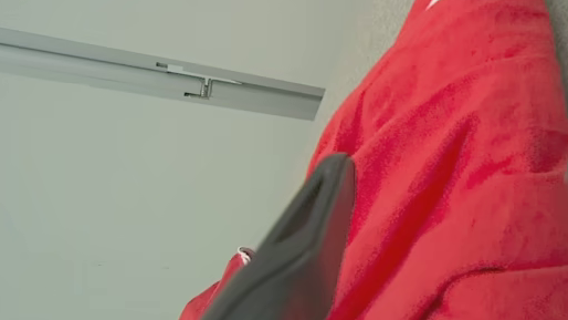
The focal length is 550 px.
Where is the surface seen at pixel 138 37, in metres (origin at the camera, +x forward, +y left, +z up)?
(0.763, 0.178, 0.158)

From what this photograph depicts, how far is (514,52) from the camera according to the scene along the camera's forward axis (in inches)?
5.44

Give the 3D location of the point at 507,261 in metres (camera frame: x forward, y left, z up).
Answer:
(0.119, -0.050, -0.024)

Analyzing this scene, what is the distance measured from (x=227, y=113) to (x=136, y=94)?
0.401 ft

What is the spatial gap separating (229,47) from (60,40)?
19.7 cm

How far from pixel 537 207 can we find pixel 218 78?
72.2 centimetres

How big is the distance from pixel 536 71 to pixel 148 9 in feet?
2.169

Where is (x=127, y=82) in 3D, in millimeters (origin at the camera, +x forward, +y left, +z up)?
(812, 201, 106)

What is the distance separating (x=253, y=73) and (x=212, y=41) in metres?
0.075

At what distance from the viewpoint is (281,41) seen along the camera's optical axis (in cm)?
77.8

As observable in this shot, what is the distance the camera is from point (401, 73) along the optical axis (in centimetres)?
16.6

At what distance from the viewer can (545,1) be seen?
145mm

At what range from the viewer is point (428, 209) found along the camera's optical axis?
152 millimetres

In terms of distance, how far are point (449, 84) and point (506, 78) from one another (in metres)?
0.018

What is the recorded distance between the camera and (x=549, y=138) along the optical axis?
12.5 cm

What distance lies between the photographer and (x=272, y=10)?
74.0 centimetres

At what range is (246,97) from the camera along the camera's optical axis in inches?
33.27

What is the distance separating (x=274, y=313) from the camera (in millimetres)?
80
